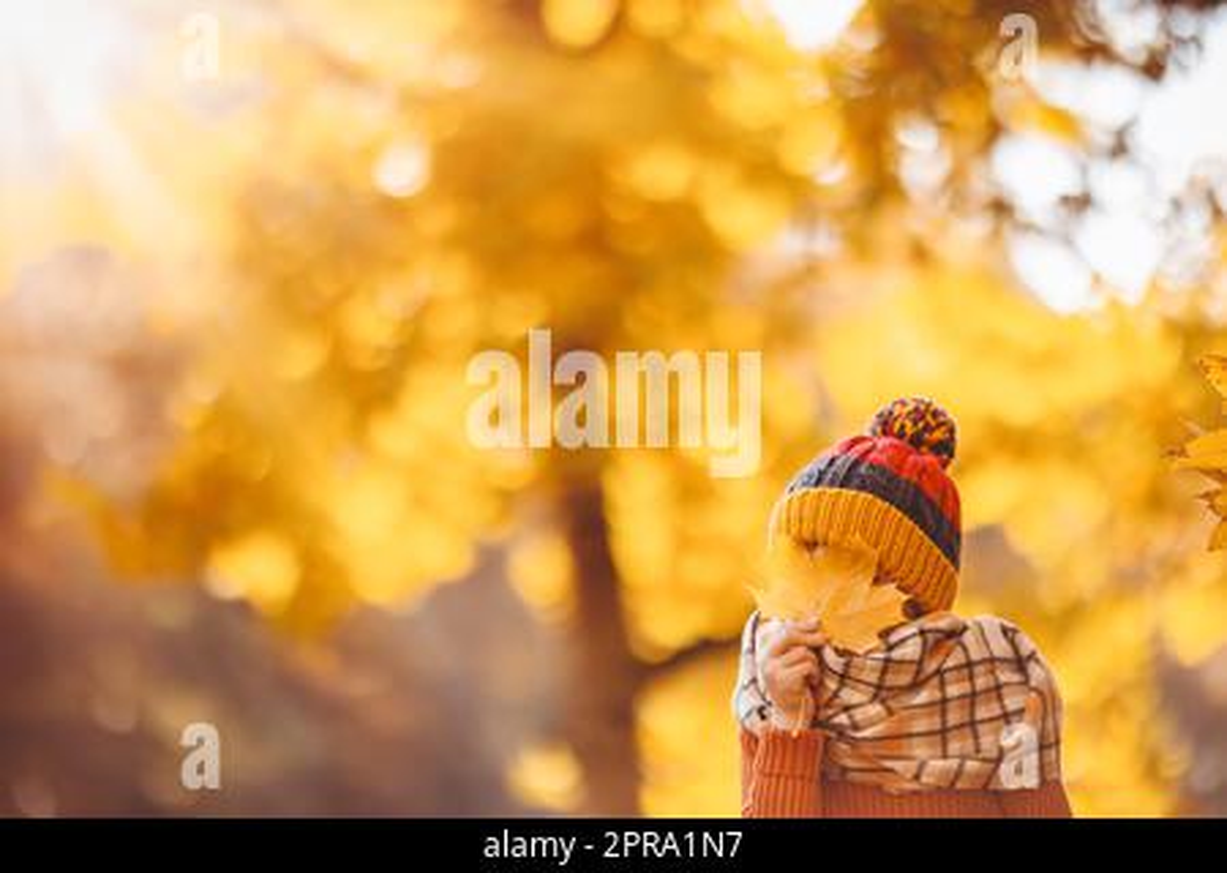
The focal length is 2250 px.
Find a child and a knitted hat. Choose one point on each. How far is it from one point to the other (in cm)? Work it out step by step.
Child: at (920, 667), depth: about 248.5 cm
Knitted hat: at (887, 500), depth: about 247.0 cm
Difference across the image: about 18.8 cm
Depth difference = 248.5 - 247.0 = 1.5 cm
Distance = sqrt(difference across the image^2 + depth difference^2) = sqrt(18.8^2 + 1.5^2) = 18.9 cm
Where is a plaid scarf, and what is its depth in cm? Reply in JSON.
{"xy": [925, 705], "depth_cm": 248.0}
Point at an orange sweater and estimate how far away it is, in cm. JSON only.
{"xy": [822, 797], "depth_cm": 250.2}
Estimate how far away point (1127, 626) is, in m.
2.867
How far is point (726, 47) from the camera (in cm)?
280.8
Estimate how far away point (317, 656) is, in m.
2.886
